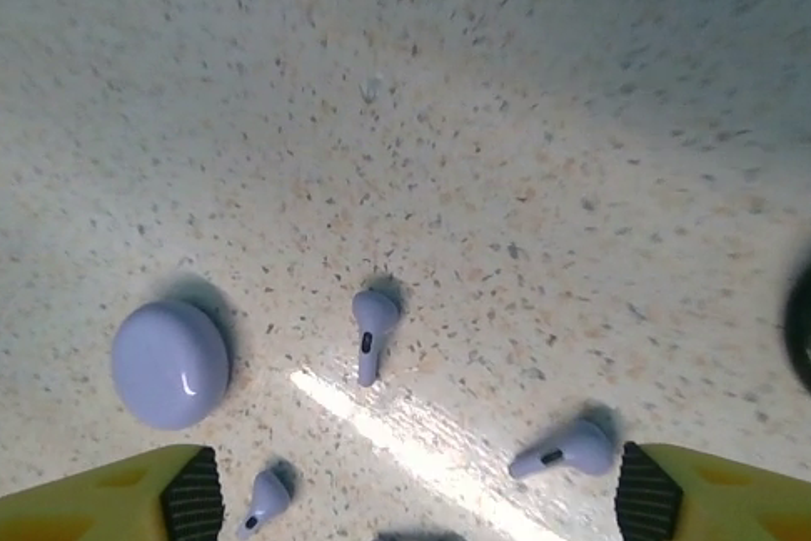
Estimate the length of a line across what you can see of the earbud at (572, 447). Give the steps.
Physical size ≈ 2.5 cm
Edge pixels: (528, 450), (613, 446)
Apparent size = √((613 - 528)² + (450 - 446)²) = 85 px
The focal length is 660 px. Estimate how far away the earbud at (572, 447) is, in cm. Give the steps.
Distance = focal length × physical size / apparent size = 660 × 2.5 / 85 = 19.4 cm
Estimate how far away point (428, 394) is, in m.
0.217
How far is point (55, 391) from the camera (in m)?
0.292
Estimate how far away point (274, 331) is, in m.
0.241
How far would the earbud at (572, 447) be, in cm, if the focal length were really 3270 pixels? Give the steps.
Distance = focal length × physical size / apparent size = 3270 × 2.5 / 85 = 96.2 cm
